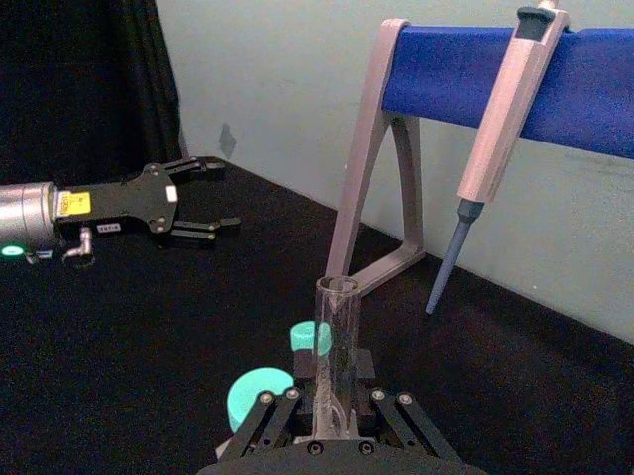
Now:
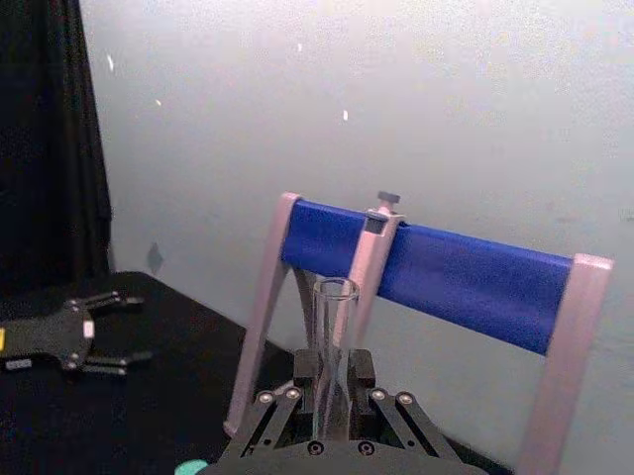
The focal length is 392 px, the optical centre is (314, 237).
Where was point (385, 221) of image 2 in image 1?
[551, 18]
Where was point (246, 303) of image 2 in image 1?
[328, 180]
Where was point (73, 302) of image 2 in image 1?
[153, 167]
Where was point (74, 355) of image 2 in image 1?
[161, 219]
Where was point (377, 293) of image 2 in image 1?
[522, 133]
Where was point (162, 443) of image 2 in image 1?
[259, 313]
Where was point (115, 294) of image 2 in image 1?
[194, 159]
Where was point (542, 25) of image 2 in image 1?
out of view
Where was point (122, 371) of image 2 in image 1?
[210, 236]
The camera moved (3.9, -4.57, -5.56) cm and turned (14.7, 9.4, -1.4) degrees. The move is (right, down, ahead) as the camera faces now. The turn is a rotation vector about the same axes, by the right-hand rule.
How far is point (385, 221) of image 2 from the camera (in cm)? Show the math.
Match in image 1: (551, 18)
Lens distortion: small
With the camera's turn undone = (551, 18) rotated by (-14.7, -9.4, 1.4) degrees = (457, 151)
Disparity in x = 457 - 385 = 72 px
Pixels from centre = 457 - 314 = 143 px
Depth = (focal length × move right - pixels from centre × move ahead) / disparity = (392 × 3.9 - 143 × (-5.56)) / 72 = (1528.8 - (-795.08)) / 72 = 2323.88 / 72 = 32.3 cm
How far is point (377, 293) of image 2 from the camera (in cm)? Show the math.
Match in image 1: (522, 133)
Lens distortion: small
With the camera's turn undone = (522, 133) rotated by (-14.7, -9.4, 1.4) degrees = (441, 243)
Disparity in x = 441 - 377 = 64 px
Pixels from centre = 441 - 314 = 127 px
Depth = (focal length × move right - pixels from centre × move ahead) / disparity = (392 × 3.9 - 127 × (-5.56)) / 64 = (1528.8 - (-706.12)) / 64 = 2234.92 / 64 = 34.9 cm
